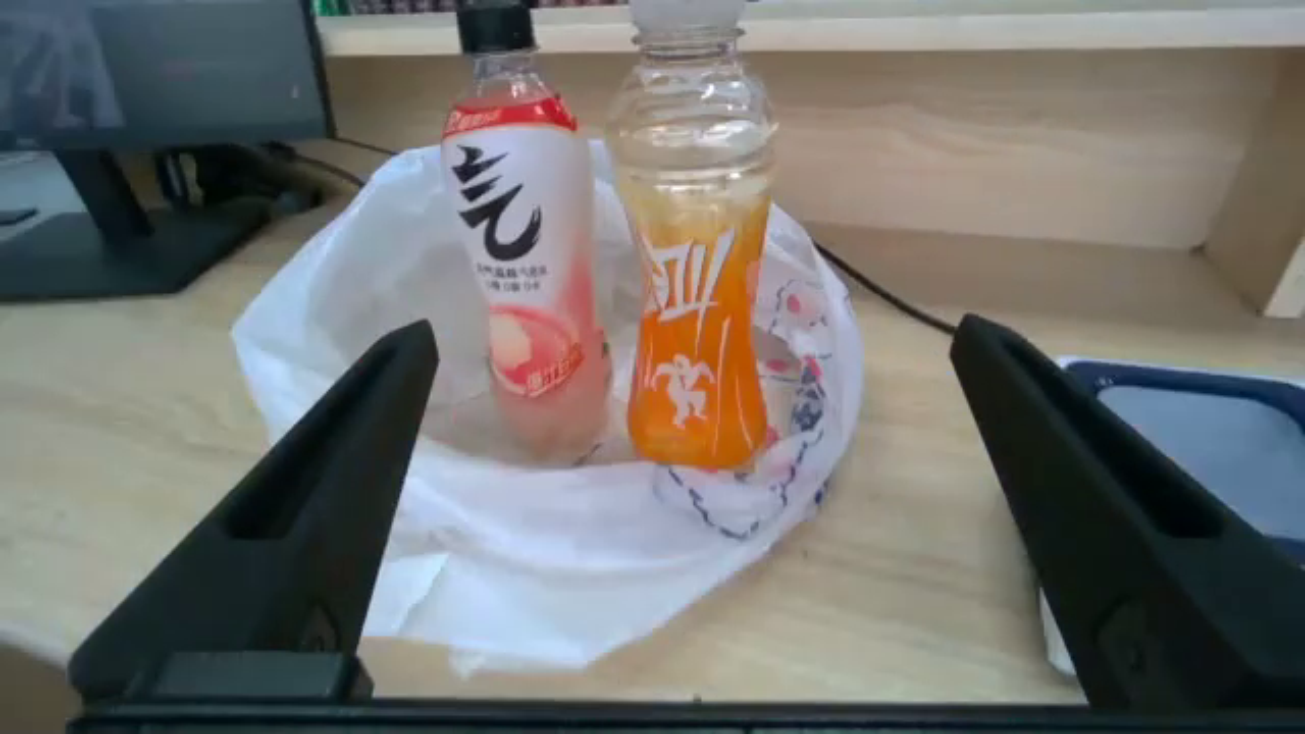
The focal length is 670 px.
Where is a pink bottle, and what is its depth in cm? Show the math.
Pixel: (514, 151)
Edges: (463, 239), (592, 218)
Apparent size = √((592 − 463)² + (239 − 218)²) = 131 px
Real size ≈ 5.8 cm
Distance from the camera = focal length × real size / apparent size = 670 × 5.8 / 131 = 29.7 cm
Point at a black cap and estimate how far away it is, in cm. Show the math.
Pixel: (496, 29)
Edges: (459, 27), (531, 27)
Apparent size = 531 − 459 = 72 px
Real size ≈ 2.8 cm
Distance from the camera = focal length × real size / apparent size = 670 × 2.8 / 72 = 26.1 cm
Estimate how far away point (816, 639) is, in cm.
26.5
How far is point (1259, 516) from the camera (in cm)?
22.6
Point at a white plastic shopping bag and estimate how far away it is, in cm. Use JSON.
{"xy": [551, 559], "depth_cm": 26.5}
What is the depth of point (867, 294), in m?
0.488
